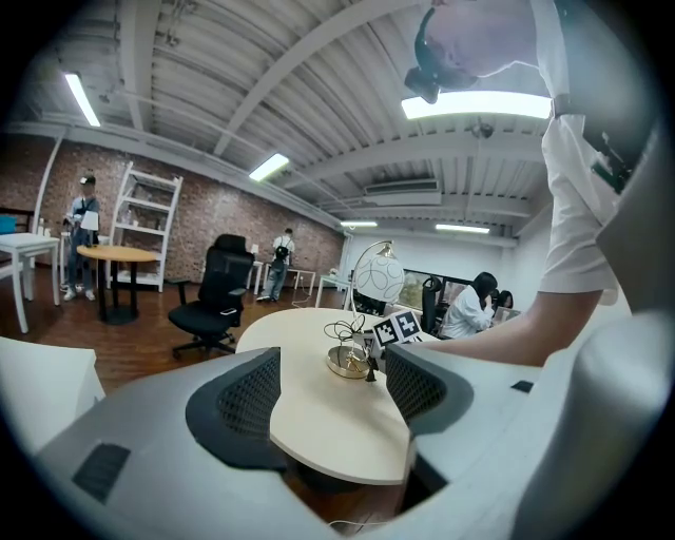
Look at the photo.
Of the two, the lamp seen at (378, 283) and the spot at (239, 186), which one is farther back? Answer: The spot at (239, 186).
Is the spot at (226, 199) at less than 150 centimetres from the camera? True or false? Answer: False.
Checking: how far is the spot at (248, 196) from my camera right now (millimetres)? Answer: 3522 millimetres.
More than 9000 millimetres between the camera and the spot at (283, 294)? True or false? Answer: False.
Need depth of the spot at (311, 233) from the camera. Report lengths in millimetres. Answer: 5415 millimetres.
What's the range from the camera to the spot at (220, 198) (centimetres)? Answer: 302.9 centimetres.
